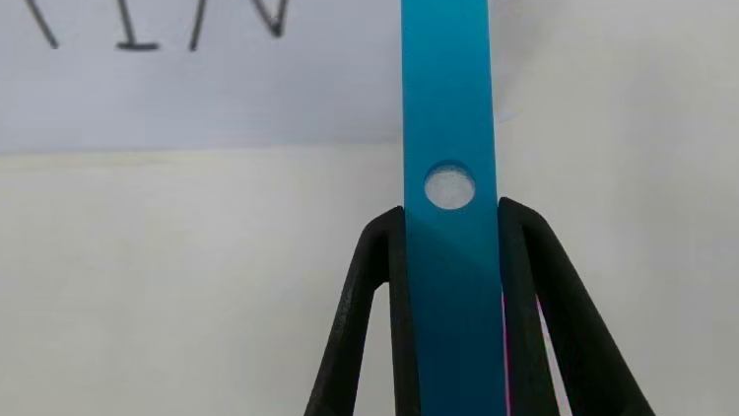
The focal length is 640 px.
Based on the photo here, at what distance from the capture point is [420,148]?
0.433 feet

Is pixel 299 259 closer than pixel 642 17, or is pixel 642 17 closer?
pixel 299 259

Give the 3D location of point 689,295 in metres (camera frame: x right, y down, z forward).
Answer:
(0.134, 0.036, 0.259)

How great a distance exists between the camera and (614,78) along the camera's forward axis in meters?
0.302

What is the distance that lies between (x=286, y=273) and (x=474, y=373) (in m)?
0.152

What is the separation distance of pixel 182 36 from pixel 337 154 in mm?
81

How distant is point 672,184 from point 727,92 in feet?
0.194

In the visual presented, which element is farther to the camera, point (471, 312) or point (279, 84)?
point (279, 84)

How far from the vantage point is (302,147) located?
0.287 metres

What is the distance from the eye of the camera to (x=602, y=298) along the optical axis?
0.846 ft

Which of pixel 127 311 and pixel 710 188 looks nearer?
pixel 127 311

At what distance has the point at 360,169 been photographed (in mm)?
279

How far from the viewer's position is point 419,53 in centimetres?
13.8

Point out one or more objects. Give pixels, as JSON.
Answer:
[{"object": "blue strip", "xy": [449, 216]}]

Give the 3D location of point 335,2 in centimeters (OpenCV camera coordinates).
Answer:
(-1.4, -8.5, 27.5)

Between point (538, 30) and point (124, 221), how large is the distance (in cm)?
20.9

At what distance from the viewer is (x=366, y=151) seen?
28.3 centimetres

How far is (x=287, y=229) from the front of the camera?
269 millimetres
